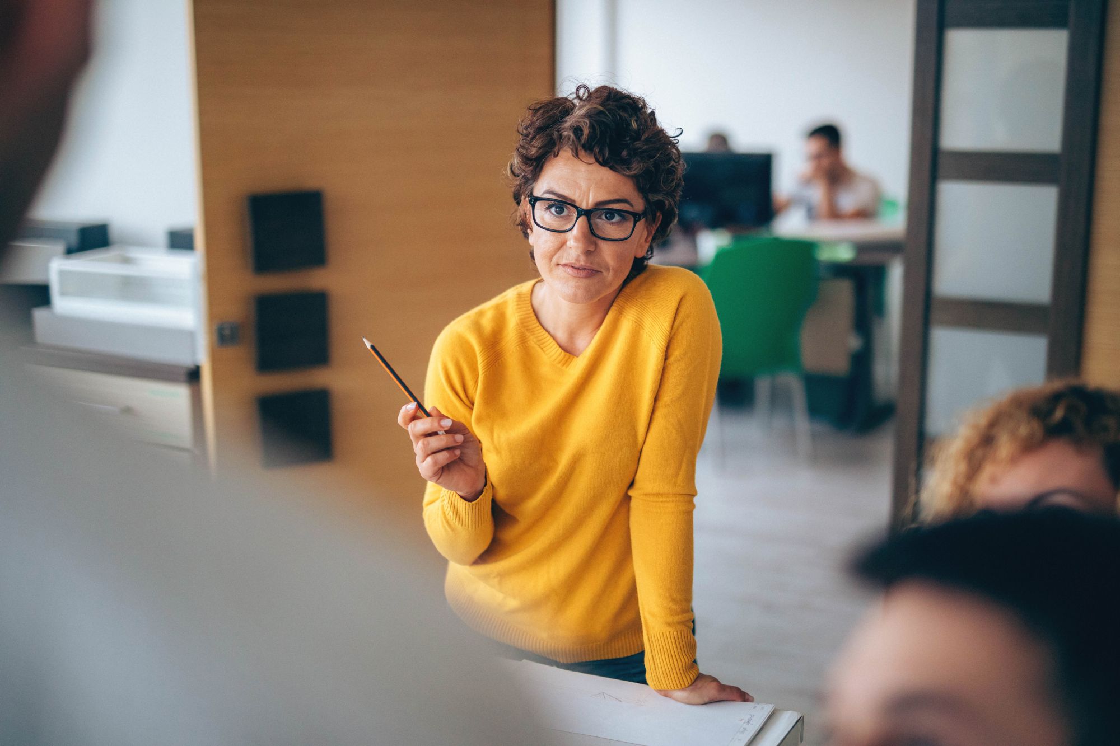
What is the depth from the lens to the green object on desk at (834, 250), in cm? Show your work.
Edges: (816, 252), (856, 252)
Real span across the line of sight ≈ 21.1 cm
Apparent span = 856 − 816 = 40 px
Focal length ≈ 1050 px
Distance from the camera = focal length × real span ÷ apparent span = 1050 × 21.1 ÷ 40 = 553.9 cm
